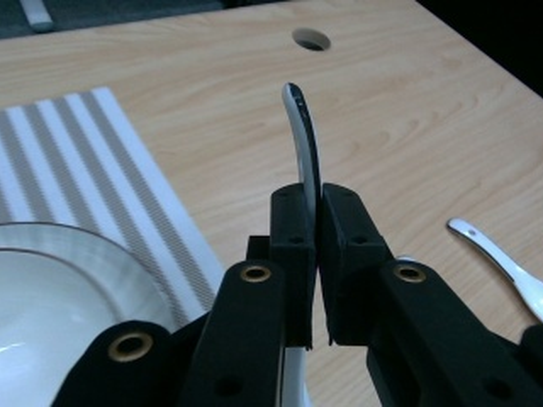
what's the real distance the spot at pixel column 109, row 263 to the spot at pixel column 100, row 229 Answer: 0.05 meters
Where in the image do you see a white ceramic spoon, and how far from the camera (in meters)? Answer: column 302, row 141, 0.11 meters
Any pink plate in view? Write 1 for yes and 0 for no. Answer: 0
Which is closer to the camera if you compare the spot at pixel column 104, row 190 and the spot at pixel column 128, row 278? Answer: the spot at pixel column 128, row 278
